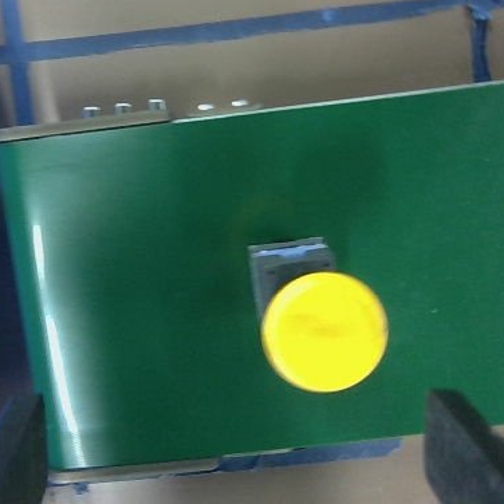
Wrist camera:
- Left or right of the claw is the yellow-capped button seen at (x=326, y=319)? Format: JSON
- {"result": "right"}
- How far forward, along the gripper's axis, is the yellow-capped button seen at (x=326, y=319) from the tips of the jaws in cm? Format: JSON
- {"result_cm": 5.6}
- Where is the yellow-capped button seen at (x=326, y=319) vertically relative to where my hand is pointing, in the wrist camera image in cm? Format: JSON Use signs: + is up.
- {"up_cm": 0.5}
